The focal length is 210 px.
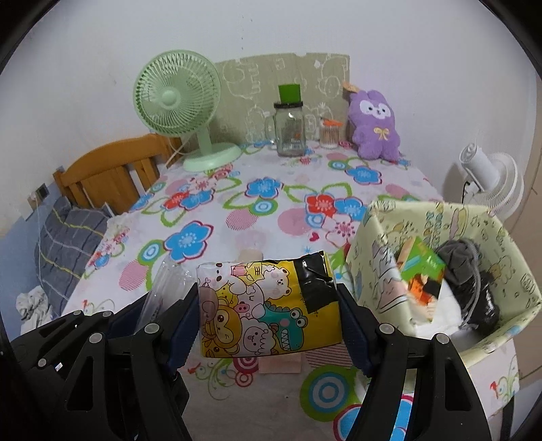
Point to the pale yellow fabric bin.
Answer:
(508, 271)

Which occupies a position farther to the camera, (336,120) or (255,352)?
(336,120)

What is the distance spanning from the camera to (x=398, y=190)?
353 millimetres

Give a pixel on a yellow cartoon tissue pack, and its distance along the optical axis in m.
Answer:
[268, 305], 0.098 m

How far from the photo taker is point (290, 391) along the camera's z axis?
147 millimetres

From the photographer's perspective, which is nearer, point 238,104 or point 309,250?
point 309,250

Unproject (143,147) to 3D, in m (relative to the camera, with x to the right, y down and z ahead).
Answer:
(-0.452, -0.306, 0.604)

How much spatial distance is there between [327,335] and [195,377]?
0.15m

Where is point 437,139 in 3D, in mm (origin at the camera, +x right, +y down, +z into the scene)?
(584, -324, 497)

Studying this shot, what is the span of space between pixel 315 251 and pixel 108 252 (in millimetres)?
369

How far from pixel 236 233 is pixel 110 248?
260mm

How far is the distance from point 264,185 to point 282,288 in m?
0.33

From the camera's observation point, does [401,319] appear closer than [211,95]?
Yes

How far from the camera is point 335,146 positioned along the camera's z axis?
0.53 m

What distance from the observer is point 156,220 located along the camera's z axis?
0.36 m

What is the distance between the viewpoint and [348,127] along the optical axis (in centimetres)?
54.6

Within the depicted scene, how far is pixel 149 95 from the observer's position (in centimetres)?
32.5

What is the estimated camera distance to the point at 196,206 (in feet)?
1.24

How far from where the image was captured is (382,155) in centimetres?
44.9
